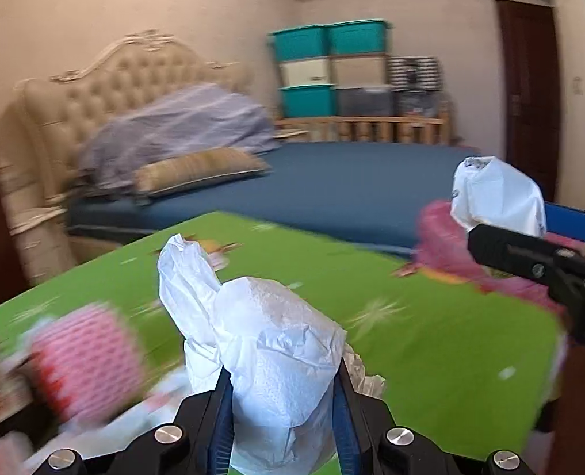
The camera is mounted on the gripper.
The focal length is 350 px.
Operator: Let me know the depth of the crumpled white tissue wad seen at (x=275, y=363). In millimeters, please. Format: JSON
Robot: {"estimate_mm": 97}
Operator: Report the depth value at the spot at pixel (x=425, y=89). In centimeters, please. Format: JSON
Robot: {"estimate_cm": 283.0}
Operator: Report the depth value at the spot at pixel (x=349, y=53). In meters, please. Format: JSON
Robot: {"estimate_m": 3.052}
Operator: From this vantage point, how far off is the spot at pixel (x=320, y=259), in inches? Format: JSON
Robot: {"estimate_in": 17.0}
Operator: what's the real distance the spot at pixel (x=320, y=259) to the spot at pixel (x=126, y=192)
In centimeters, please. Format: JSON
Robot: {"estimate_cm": 138.6}
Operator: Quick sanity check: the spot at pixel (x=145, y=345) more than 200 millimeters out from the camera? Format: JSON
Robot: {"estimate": true}
